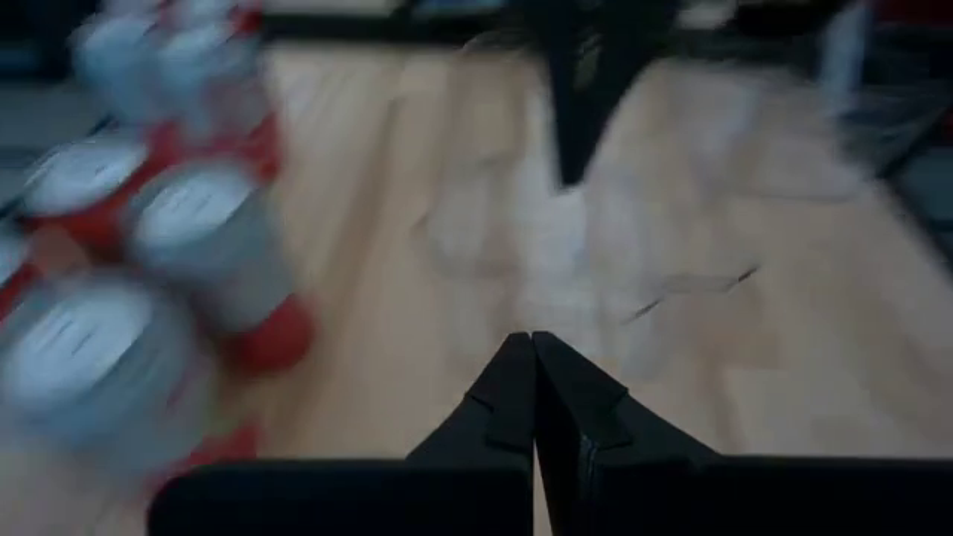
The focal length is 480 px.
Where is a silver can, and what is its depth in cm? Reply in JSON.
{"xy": [107, 380], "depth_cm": 17.5}
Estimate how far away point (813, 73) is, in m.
0.552
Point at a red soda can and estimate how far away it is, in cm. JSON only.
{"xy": [200, 233], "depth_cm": 22.3}
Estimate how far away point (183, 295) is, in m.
0.237
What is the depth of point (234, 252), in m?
0.232
